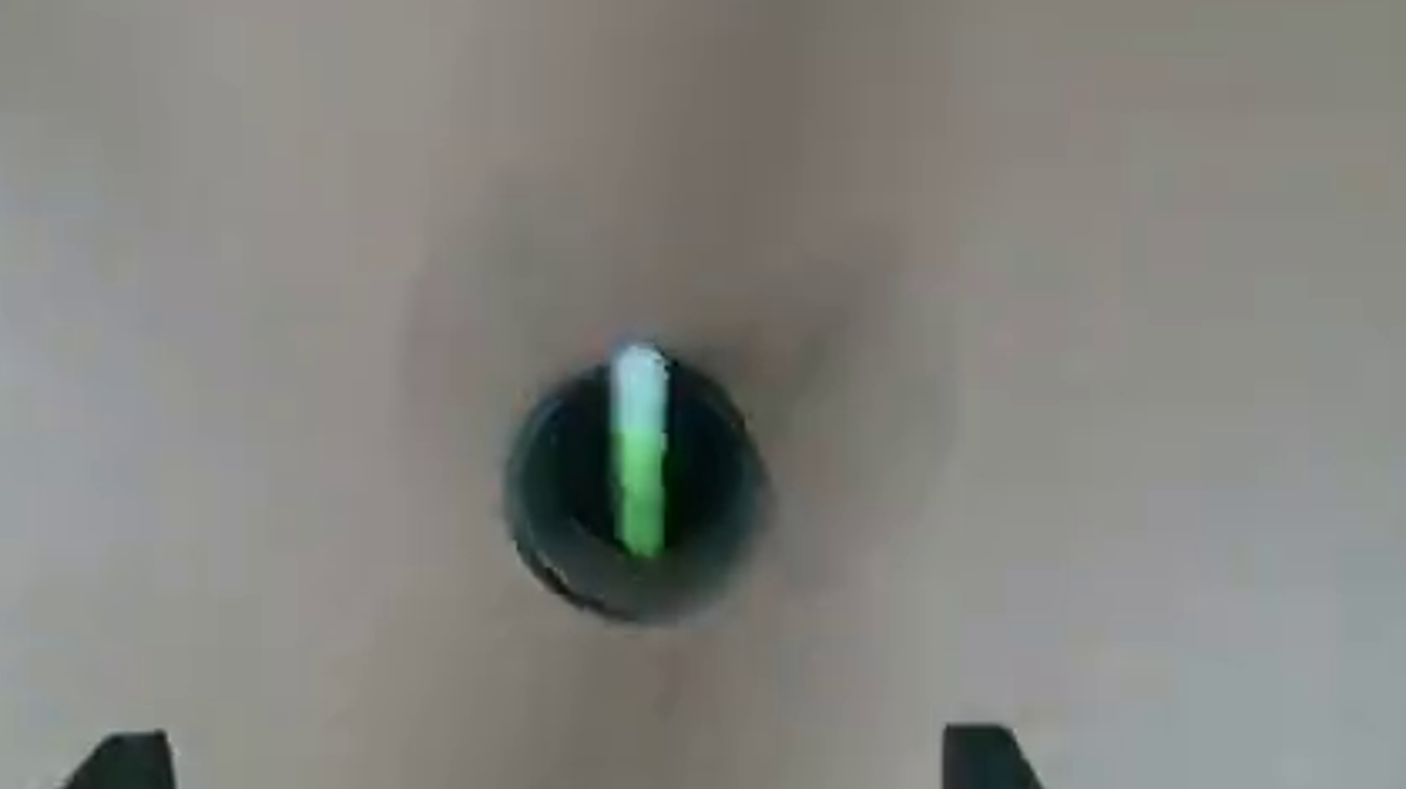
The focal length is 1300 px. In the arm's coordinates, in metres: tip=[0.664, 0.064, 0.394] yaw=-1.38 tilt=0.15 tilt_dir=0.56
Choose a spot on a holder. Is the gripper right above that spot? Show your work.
Holder: at (709, 488)
Where the gripper would land: (675, 444)
Offset right in the image ≈ 0.013 m
Offset up in the image ≈ -0.015 m
Image right, in the arm's axes = (cos(yaw), sin(yaw)) = (cos(-1.38), sin(-1.38)) = (0.190, -0.982)
Image up, in the arm's axes = (-sin(yaw), cos(yaw)) = (0.982, 0.190)
Move = offset right × image right + offset up × image up = 0.013 × (0.190, -0.982) + (-0.015) × (0.982, 0.190) = (-0.012, -0.016) m
Goal = tip + move = (0.664, 0.064) + (-0.012, -0.016) = (0.652, 0.048) m
Length of the move = √((-0.012)² + (-0.016)²) = 0.02000 m
Lined up (within 0.02 m)? 0.02000 ≥ 0.02, so no
